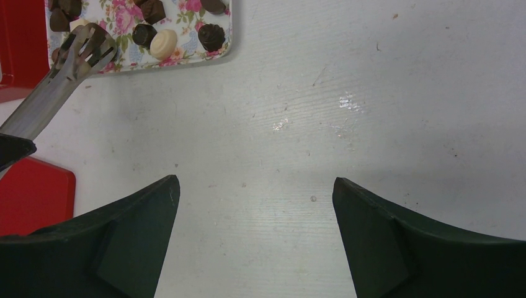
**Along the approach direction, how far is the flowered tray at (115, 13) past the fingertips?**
276 mm.

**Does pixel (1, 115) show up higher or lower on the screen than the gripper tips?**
Higher.

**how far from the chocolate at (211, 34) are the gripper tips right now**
205 mm.

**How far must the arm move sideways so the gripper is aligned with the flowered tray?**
186 mm to the left.

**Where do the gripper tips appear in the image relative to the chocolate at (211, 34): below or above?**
Below.

